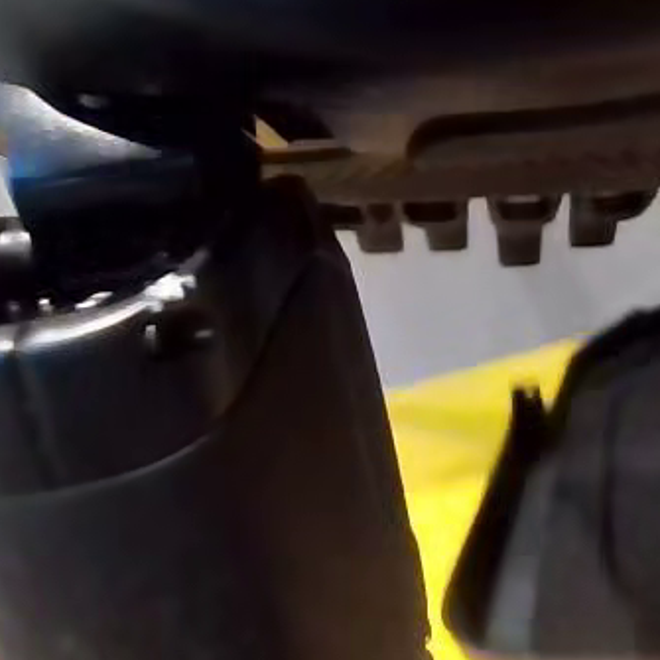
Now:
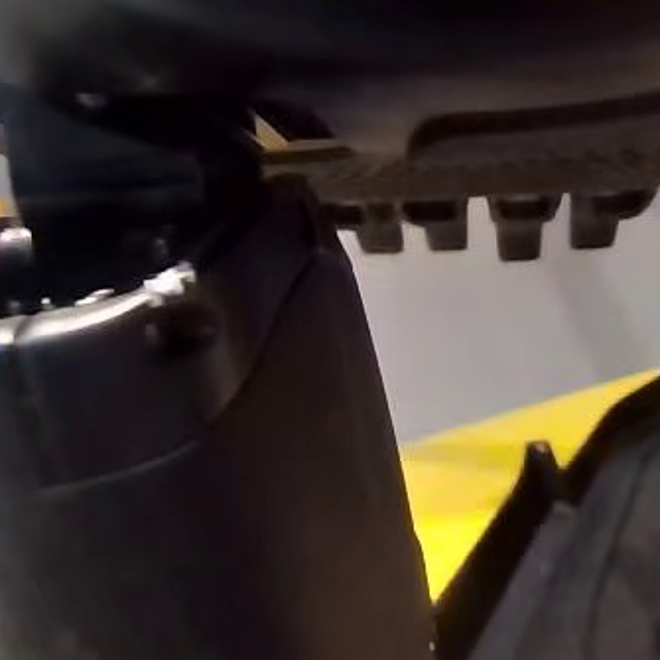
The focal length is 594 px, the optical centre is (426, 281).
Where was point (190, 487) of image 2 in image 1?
on the gripper
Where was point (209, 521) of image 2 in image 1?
on the gripper
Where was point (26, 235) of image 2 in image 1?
on the gripper
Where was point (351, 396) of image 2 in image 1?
on the gripper
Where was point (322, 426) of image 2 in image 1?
on the gripper
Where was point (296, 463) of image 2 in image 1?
on the gripper
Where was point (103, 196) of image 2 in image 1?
on the gripper
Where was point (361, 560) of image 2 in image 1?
on the gripper
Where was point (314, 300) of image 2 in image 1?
on the gripper
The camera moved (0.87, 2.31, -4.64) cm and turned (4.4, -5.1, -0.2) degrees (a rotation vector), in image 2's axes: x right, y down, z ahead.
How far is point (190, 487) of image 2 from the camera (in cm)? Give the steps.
Same point in image 1: it moves with the camera, so can't triangulate
Estimated depth ≈ 5.4 cm
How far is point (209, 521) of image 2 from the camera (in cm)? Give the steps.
Same point in image 1: it moves with the camera, so can't triangulate
Estimated depth ≈ 5.5 cm
